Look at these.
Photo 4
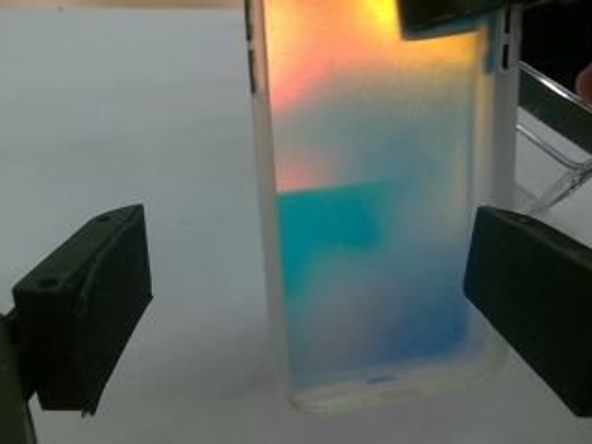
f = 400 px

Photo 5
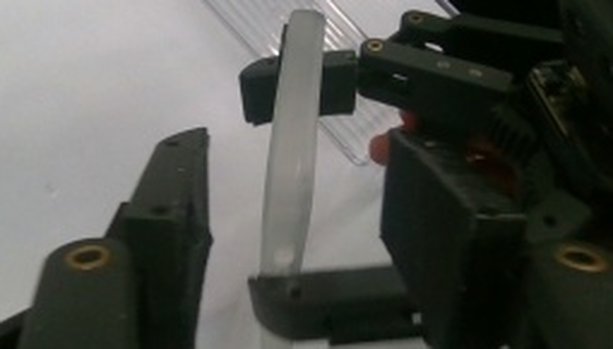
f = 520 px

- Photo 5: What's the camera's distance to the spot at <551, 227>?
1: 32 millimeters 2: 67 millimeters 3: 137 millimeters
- 3: 137 millimeters
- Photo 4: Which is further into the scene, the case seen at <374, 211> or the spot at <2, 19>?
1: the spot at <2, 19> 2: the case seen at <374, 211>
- 1: the spot at <2, 19>
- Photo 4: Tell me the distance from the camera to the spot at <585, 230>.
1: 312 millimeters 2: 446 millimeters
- 1: 312 millimeters
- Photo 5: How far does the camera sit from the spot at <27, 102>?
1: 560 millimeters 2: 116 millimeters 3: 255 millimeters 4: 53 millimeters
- 3: 255 millimeters
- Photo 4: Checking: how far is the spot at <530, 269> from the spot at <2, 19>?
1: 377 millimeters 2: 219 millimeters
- 1: 377 millimeters
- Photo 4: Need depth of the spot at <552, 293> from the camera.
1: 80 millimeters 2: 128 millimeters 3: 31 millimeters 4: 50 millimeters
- 1: 80 millimeters
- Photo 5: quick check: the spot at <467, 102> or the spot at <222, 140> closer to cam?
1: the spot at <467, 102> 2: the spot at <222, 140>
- 1: the spot at <467, 102>
